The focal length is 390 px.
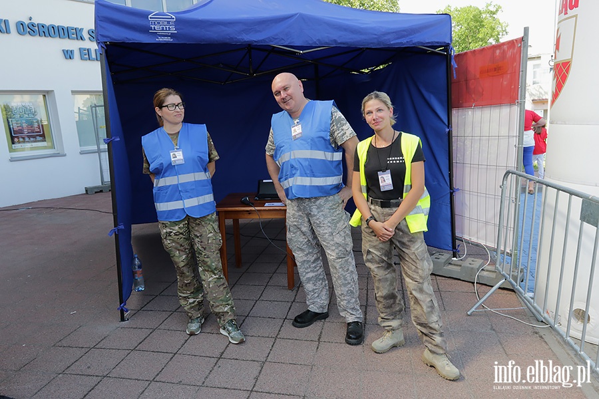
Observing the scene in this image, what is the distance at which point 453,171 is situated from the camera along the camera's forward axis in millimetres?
4004

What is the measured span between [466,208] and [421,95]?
1.23 m

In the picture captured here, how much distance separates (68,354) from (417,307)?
2400mm

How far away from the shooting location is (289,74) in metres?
2.58

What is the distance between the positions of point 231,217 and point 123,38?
175 cm

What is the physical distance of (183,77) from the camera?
503cm

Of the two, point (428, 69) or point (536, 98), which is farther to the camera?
point (536, 98)

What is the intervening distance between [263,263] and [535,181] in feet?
9.34

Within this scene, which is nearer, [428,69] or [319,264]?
[319,264]

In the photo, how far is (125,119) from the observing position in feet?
16.3

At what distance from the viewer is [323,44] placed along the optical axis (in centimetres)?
301

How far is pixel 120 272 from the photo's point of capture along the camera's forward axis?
9.95 feet

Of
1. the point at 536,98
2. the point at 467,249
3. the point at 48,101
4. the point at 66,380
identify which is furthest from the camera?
the point at 536,98

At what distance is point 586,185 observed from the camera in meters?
2.49

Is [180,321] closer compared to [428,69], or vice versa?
[180,321]

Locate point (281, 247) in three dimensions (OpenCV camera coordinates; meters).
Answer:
(-0.23, 0.61, 5.05)

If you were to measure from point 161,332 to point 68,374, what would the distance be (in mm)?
647

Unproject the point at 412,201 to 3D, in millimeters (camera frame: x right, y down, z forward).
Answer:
(636, 13, 2215)

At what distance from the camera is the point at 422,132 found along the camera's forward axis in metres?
3.98

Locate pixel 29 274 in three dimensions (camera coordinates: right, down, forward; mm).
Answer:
(-3026, 847, 4402)

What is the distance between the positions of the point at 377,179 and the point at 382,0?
20.5 meters

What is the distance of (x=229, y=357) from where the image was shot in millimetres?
2623

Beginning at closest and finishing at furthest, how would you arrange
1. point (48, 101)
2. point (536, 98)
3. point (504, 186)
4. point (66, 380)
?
1. point (66, 380)
2. point (504, 186)
3. point (48, 101)
4. point (536, 98)
